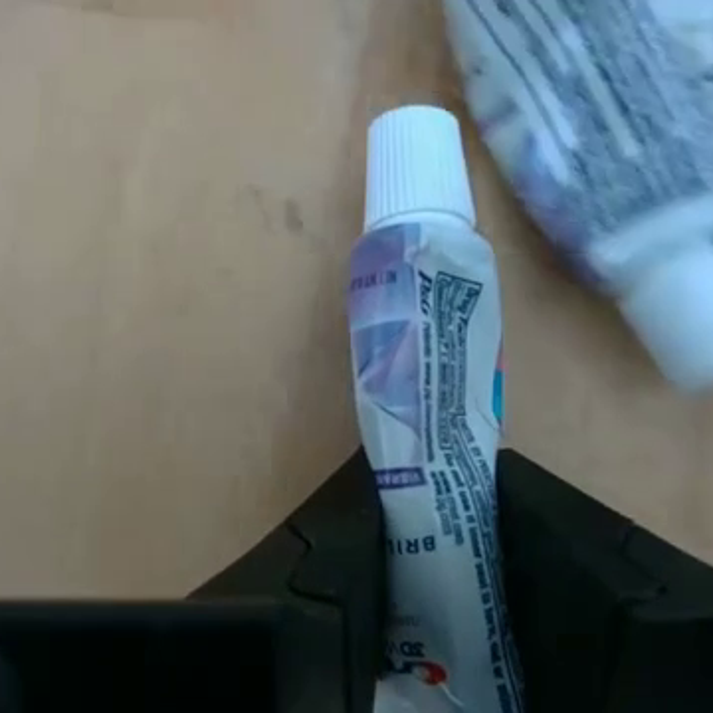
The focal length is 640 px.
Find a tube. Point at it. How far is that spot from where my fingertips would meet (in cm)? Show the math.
Where the fingertips would meet: at (431, 468), depth ≈ 10.9 cm
Tube: at (426, 309), depth ≈ 8.2 cm
Ahead = object depth − fingertip depth = 8.2 − 10.9 = -2.7 cm
Right of the fingertips ≈ -0.3 cm
Down from the fingertips ≈ -2.5 cm
Total distance = √(ahead² + right² + down²) = √((-2.7)² + (-0.3)² + (-2.5)²) = 3.7 cm
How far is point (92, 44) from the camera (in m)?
0.12
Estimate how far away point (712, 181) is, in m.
0.10
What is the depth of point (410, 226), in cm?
8.5
